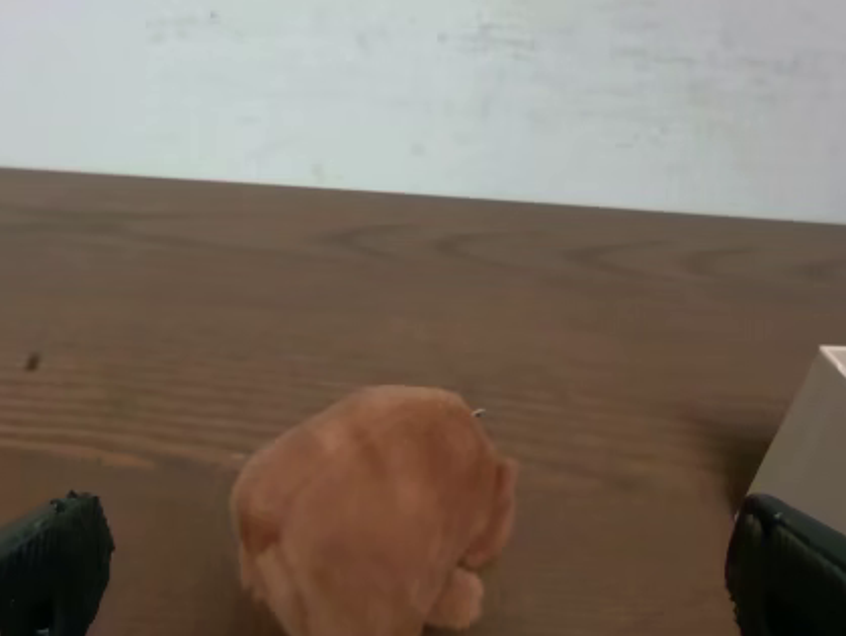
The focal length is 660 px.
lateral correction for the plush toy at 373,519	left
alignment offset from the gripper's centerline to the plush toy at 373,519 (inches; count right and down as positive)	-0.4, 3.4
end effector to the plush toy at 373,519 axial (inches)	3.5
